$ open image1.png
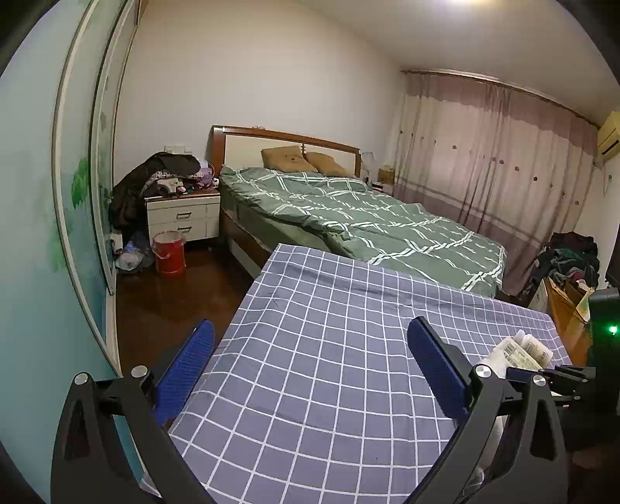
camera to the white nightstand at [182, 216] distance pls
Its depth is about 1.56 m.
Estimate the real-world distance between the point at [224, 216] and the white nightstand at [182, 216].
About 0.33 m.
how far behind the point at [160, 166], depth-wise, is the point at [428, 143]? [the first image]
1.30 m.
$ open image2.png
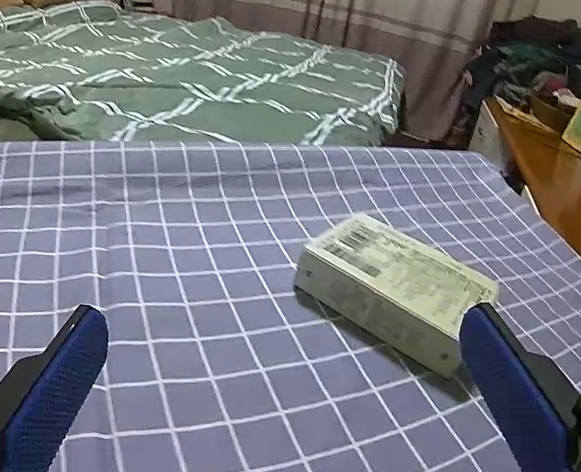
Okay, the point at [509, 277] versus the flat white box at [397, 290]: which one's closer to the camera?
The flat white box at [397, 290] is closer.
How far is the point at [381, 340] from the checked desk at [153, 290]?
I get 0.14 m.
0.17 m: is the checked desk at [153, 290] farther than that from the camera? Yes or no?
yes
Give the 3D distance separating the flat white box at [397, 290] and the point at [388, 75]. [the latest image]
The distance is about 1.72 m.
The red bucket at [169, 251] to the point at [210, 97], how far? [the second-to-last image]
Estimated: 1.36 m.
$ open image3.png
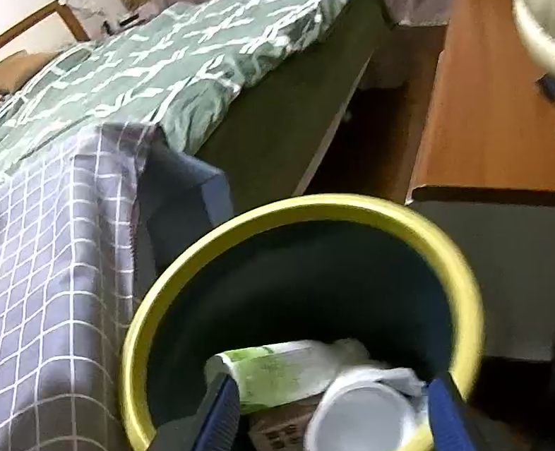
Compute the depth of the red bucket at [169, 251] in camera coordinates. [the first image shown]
Roughly 1.40 m from the viewpoint.
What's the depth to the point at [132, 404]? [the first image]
Depth: 0.05 m.
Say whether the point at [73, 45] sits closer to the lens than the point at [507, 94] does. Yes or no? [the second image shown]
yes
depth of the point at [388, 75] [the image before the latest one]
That's 1.77 m.
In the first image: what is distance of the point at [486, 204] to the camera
Looks like 2.25 m.
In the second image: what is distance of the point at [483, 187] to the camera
The point at [483, 187] sits about 0.45 m away.
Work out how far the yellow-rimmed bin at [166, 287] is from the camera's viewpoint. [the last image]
Around 0.32 m.
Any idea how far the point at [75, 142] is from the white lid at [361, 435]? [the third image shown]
approx 0.41 m
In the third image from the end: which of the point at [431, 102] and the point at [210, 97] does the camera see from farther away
Probably the point at [431, 102].
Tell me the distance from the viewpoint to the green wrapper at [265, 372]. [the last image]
It's about 0.32 m away.
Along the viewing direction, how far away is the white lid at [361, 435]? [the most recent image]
That's 0.32 m.
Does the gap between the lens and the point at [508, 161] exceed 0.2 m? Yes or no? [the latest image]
yes
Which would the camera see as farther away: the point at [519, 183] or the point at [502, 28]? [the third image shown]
Farther: the point at [502, 28]
